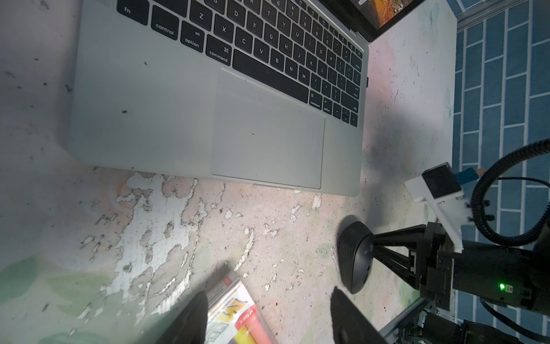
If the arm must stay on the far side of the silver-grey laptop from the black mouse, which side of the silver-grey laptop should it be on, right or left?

Left.

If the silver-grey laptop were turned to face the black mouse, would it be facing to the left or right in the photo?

Right.

